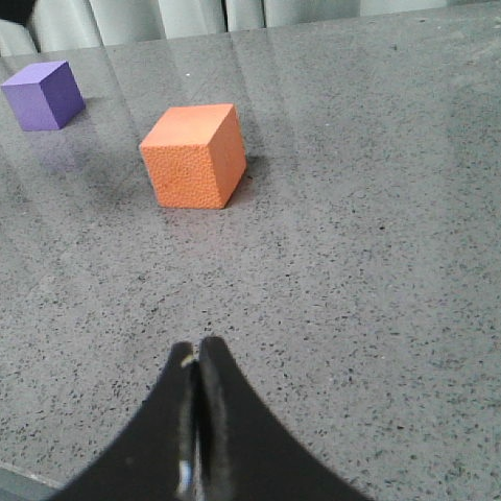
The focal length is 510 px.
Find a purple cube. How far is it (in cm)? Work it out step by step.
Position in the image: (43, 93)
Edges: (29, 65), (60, 127)
Size in pixels = sqrt((60 - 29)^2 + (127 - 65)^2) = 69 px
Actual size: about 8.3 cm
Distance = focal length * actual size / size in pixels = 510 * 8.3 / 69 = 61.3 cm
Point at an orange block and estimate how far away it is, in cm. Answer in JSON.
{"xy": [193, 153], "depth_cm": 37.9}
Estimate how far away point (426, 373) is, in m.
0.257
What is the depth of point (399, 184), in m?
0.376
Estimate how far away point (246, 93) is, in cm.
55.7
